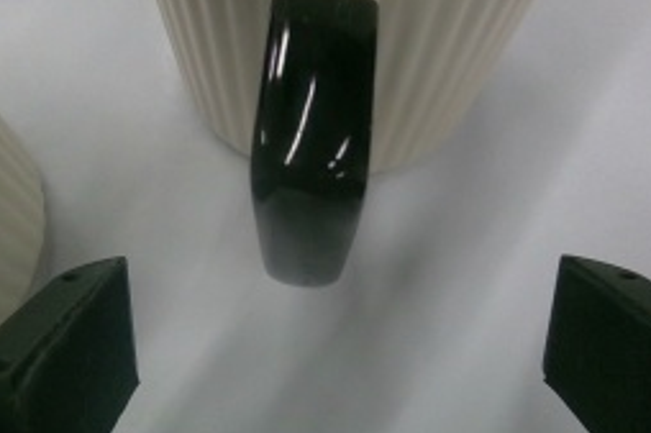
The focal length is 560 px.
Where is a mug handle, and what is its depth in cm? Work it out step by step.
Position in the image: (316, 106)
Edge pixels: (253, 128), (371, 137)
Span in pixels = √((371 − 253)² + (137 − 128)²) = 118 px
Actual span ≈ 1.5 cm
Depth = focal length × actual span ÷ span in pixels = 560 × 1.5 ÷ 118 = 7.1 cm
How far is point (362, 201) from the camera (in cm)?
7.0
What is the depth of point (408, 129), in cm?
12.7
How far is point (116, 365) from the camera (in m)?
0.089
